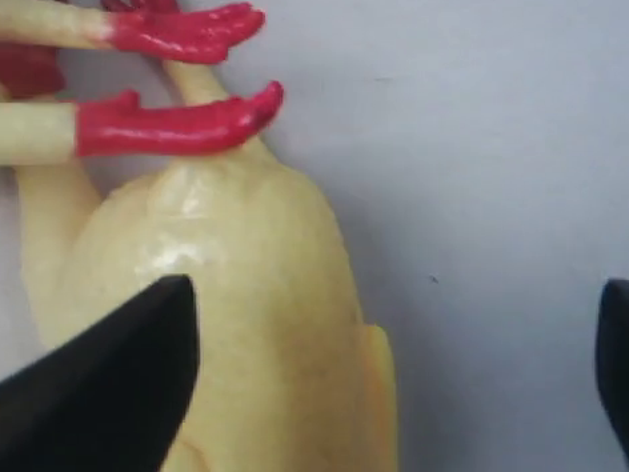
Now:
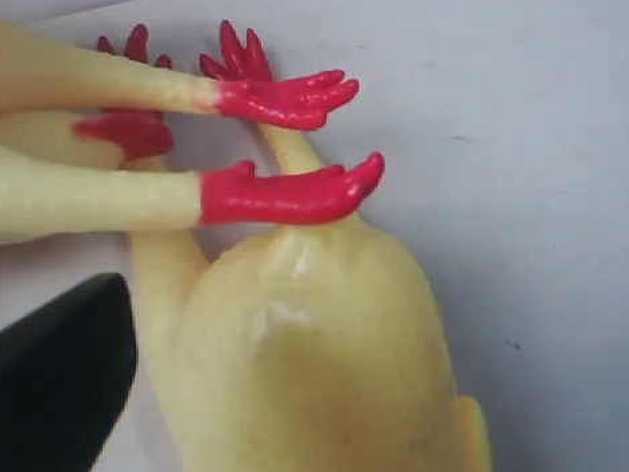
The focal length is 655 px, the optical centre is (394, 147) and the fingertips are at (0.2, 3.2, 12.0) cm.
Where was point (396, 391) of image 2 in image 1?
[293, 320]
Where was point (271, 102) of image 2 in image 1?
[168, 34]
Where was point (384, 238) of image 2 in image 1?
[288, 172]
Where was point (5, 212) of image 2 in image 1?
out of view
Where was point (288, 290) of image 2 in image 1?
[177, 222]
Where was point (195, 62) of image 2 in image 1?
out of view
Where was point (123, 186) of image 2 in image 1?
out of view
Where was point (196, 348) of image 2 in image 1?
[80, 288]
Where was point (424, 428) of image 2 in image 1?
[322, 356]
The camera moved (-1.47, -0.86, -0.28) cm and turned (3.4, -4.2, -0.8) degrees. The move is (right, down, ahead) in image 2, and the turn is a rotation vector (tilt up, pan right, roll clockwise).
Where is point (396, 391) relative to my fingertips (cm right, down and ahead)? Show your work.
In image 1: (293, 320)
Lens distortion: small
Corrected for the turn = (293, 320) rotated by (-3.4, 4.2, 0.8) degrees = (338, 359)
Parallax in x = 338 - 396 = -58 px
Pixels from centre = 338 - 394 = -56 px
Depth = (focal length * move right - pixels from centre * move ahead) / parallax = (655 * (-1.47) - (-56) * (-0.28)) / (-58) = (-962.85 - 15.68) / (-58) = -978.53 / (-58) = 16.9 cm
Right of the camera = (x - centre x) * depth / focal length = (396 - 394) * 16.9 / 655 = 0.1 cm
Down from the camera = (y - centre y) * depth / focal length = (391 - 147) * 16.9 / 655 = 6.3 cm
From the fingertips = (right, down, depth) - fingertips = (0.1, 6.3, 16.9) - (0.2, 3.2, 12.0) = (-0.1, 3.1, 4.9) cm
Would the fingertips close on that exact spot? no
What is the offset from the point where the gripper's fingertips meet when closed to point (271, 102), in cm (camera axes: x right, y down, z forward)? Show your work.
In image 1: (168, 34)
Lens distortion: small
Corrected for the turn = (168, 34) rotated by (-3.4, 4.2, 0.8) degrees = (223, 73)
Parallax in x = 223 - 271 = -48 px
Pixels from centre = 223 - 394 = -171 px
Depth = (focal length * move right - pixels from centre * move ahead) / parallax = (655 * (-1.47) - (-171) * (-0.28)) / (-48) = (-962.85 - 47.88) / (-48) = -1010.73 / (-48) = 21.1 cm
Right of the camera = (x - centre x) * depth / focal length = (271 - 394) * 21.1 / 655 = -4.0 cm
Down from the camera = (y - centre y) * depth / focal length = (102 - 147) * 21.1 / 655 = -1.4 cm
From the fingertips = (right, down, depth) - fingertips = (-4.0, -1.4, 21.1) - (0.2, 3.2, 12.0) = (-4.2, -4.6, 9.1) cm
Would the fingertips close on that exact spot? no
